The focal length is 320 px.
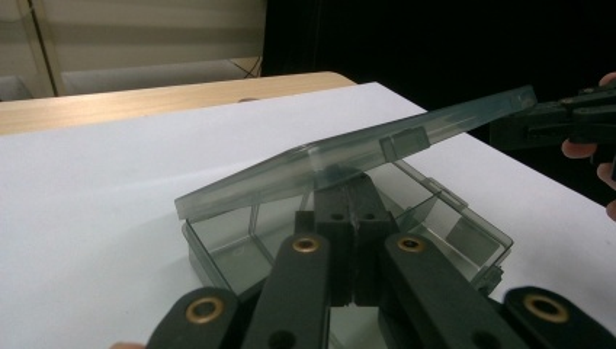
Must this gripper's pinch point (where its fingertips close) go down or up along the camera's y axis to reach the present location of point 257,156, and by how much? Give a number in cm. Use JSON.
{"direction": "up", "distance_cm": 2.6}

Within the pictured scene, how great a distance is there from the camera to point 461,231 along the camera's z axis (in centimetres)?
26.2

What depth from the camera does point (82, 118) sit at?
0.335 metres

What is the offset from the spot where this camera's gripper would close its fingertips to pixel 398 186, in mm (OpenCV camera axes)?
(76, 4, 184)

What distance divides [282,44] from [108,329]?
52.83 inches

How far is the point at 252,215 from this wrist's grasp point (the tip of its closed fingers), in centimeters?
12.8

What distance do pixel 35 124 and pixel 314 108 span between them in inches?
12.09

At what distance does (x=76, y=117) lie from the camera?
33.5 centimetres

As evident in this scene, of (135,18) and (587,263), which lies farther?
(135,18)

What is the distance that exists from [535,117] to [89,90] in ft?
5.298

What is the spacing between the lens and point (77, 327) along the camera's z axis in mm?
162

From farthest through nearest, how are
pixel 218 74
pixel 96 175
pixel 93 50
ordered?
pixel 218 74
pixel 93 50
pixel 96 175

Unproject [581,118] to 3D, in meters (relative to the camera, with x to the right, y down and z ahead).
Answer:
(0.165, -0.034, 0.189)

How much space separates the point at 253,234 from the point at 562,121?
8.48 inches

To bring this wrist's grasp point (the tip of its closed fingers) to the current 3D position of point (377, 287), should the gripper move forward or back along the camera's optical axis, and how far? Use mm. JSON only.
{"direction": "back", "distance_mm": 37}

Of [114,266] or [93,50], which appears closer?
[114,266]

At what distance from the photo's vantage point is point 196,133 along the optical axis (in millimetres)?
323

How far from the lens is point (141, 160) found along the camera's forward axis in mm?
272

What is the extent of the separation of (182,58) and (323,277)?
1732mm

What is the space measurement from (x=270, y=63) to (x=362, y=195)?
1.412m

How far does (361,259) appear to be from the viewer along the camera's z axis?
76 mm

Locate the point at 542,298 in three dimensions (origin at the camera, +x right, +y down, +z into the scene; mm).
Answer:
(42, 22, 56)

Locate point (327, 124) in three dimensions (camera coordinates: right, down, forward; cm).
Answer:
(2.5, -6.4, 40.5)

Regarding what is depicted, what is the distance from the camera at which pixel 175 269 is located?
200 millimetres

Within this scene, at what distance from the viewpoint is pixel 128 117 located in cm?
35.7

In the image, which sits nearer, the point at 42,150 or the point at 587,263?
the point at 42,150

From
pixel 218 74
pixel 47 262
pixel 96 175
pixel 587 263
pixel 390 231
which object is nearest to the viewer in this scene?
pixel 390 231
